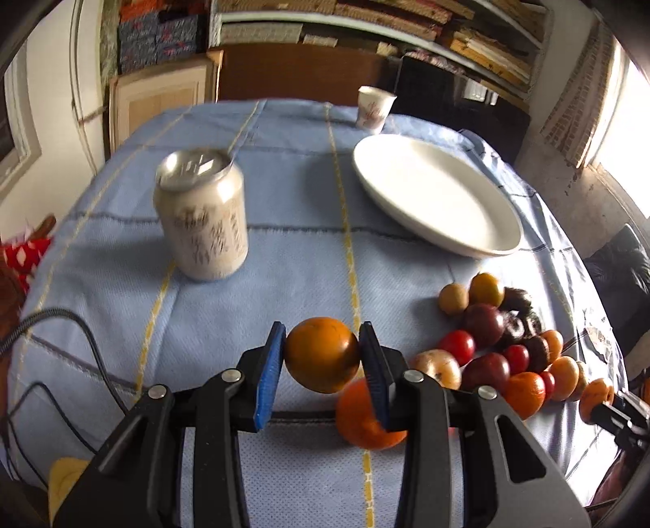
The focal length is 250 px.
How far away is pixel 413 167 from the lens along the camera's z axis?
1.150 ft

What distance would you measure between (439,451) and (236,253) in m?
0.174

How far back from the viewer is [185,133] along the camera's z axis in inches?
13.58

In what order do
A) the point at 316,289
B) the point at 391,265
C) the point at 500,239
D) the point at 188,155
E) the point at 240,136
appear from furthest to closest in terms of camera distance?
the point at 240,136 > the point at 500,239 > the point at 391,265 > the point at 316,289 > the point at 188,155

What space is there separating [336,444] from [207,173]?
18.6cm

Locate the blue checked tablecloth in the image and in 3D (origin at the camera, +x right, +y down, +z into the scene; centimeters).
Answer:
[284,264], at (-3.1, -0.3, 20.8)

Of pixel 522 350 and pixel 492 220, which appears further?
pixel 492 220

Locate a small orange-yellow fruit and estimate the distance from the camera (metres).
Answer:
[321,354], 0.111 metres

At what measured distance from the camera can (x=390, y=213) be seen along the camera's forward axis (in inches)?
9.45

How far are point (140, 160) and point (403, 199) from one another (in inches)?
15.01

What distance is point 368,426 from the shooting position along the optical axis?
0.110 meters

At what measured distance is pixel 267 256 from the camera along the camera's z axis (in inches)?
8.32

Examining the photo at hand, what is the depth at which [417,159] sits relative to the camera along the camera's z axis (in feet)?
1.182

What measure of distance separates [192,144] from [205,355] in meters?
0.329

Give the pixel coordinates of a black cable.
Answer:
(92, 342)

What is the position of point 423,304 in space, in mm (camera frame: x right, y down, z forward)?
(88, 32, 203)

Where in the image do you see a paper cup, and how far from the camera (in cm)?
[374, 107], 39.1 cm

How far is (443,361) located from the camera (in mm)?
143

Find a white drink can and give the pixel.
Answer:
[201,219]

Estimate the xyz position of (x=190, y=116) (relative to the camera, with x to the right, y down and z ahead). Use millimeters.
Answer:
(-272, -314, 398)

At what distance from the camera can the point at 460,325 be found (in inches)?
7.56

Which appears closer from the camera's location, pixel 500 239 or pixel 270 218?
pixel 270 218
